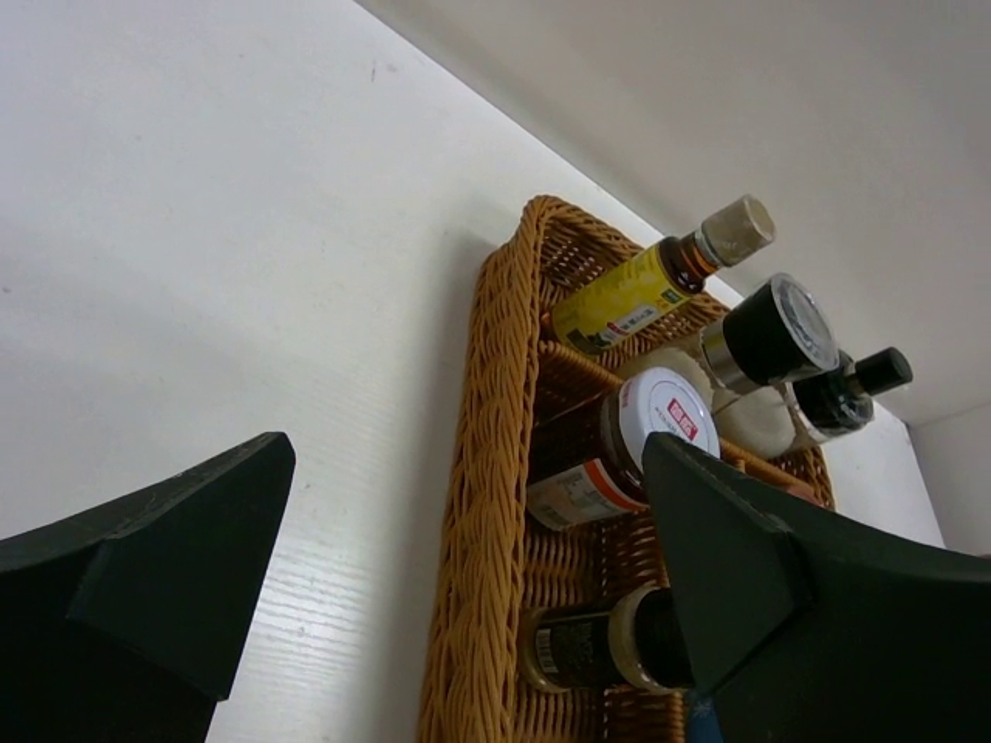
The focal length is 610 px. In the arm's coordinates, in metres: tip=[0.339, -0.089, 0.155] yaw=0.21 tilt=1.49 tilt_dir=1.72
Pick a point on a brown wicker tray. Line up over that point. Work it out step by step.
Brown wicker tray: pixel (504, 565)
Where the gripper would land: (262, 575)
Offset right in the image ≈ 0.075 m
Offset up in the image ≈ 0.002 m
Image right, in the arm's axes = (cos(yaw), sin(yaw)) = (cos(0.21), sin(0.21)) = (0.978, 0.208)
Image up, in the arm's axes = (-sin(yaw), cos(yaw)) = (-0.208, 0.978)
Move = offset right · image right + offset up · image up = 0.075 · (0.978, 0.208) + 0.002 · (-0.208, 0.978) = (0.073, 0.018) m
New position = tip + move = (0.339, -0.089) + (0.073, 0.018) = (0.412, -0.071) m
Length of the move = √(0.073² + 0.018²) = 0.075 m
Lined up before moving (within 0.02 m)? 0.075 ≥ 0.02, so no
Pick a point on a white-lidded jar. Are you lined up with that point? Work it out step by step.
White-lidded jar: pixel (586, 452)
Where the gripper would land: (262, 575)
Offset right in the image ≈ 0.118 m
Offset up in the image ≈ 0.062 m
Image right, in the arm's axes = (cos(yaw), sin(yaw)) = (cos(0.21), sin(0.21)) = (0.978, 0.208)
Image up, in the arm's axes = (-sin(yaw), cos(yaw)) = (-0.208, 0.978)
Move = offset right · image right + offset up · image up = 0.118 · (0.978, 0.208) + 0.062 · (-0.208, 0.978) = (0.103, 0.085) m
New position = tip + move = (0.339, -0.089) + (0.103, 0.085) = (0.442, -0.004) m
Length of the move = √(0.103² + 0.085²) = 0.134 m
Lined up (within 0.02 m)? 0.134 ≥ 0.02, so no
